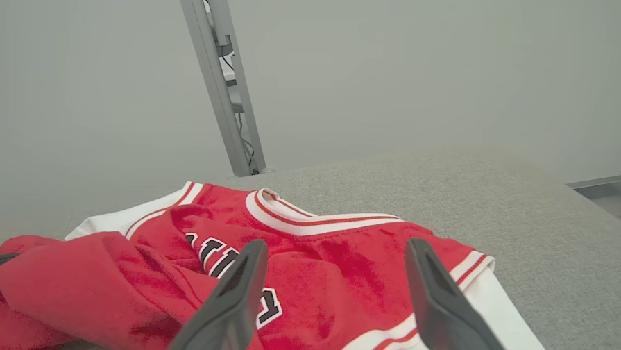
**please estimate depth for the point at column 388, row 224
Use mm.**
240mm

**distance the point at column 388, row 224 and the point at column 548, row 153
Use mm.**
724mm

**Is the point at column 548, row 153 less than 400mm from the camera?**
No

